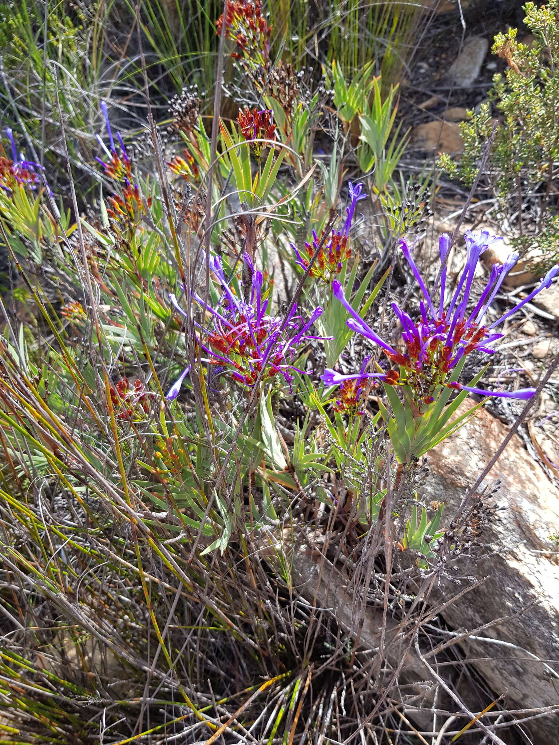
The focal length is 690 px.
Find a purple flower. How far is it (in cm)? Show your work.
Location: (246, 334)
Opposite edges: (171, 301), (321, 338)
Apparent size = sqrt((321 - 171)^2 + (338 - 301)^2) = 154 px
Real size: about 8.4 cm
Distance = focal length * real size / apparent size = 690 * 8.4 / 154 = 37.6 cm
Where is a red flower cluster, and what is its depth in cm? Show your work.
Location: (127, 211)
Opposite edges: (120, 240), (132, 184)
Apparent size = sqrt((132 - 120)^2 + (240 - 184)^2) = 57 px
Real size: about 4.1 cm
Distance = focal length * real size / apparent size = 690 * 4.1 / 57 = 49.6 cm
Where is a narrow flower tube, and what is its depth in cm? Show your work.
Location: (498, 393)
Opposite edges: (448, 386), (533, 395)
Apparent size = sqrt((533 - 448)^2 + (395 - 386)^2) = 85 px
Real size: about 3.8 cm
Distance = focal length * real size / apparent size = 690 * 3.8 / 85 = 30.8 cm
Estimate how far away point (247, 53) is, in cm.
51.3
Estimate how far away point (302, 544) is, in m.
0.507
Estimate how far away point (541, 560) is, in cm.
45.9
